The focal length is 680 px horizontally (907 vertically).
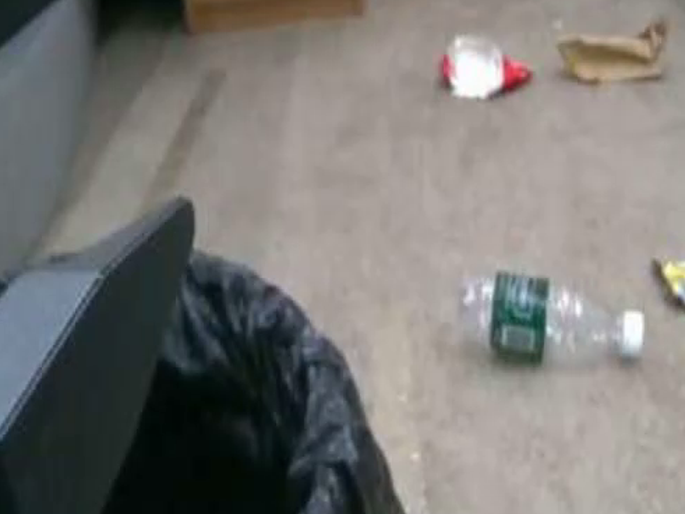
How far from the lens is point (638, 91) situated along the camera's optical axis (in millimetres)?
1070

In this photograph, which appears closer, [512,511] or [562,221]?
[512,511]

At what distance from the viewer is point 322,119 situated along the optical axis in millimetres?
1153

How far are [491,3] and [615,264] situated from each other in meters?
0.83

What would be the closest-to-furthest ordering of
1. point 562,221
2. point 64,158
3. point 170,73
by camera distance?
point 562,221 → point 64,158 → point 170,73

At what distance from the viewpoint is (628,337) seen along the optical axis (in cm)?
63.1

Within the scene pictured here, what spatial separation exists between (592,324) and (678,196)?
0.27m

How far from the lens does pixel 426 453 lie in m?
0.61

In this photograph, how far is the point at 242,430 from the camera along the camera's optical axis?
0.34 meters

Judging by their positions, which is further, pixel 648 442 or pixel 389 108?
pixel 389 108

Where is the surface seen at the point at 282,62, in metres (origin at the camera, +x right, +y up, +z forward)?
(-0.116, 0.290, 1.364)

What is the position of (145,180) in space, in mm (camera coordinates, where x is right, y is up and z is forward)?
(-294, 88, 1071)

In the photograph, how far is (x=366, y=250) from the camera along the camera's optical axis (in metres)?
0.86

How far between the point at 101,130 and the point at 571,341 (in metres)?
0.88

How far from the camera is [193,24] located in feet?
5.11

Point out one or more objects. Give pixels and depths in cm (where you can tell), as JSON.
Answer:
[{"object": "clear bottle", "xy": [551, 319]}, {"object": "bin", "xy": [325, 493], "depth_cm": 22.9}]

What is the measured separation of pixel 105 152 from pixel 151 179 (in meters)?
0.14

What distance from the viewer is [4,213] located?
2.963ft
